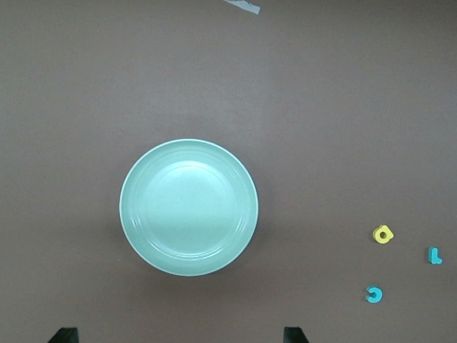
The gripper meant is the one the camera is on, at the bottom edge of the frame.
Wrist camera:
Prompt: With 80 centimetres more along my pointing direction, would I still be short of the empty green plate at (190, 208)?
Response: no

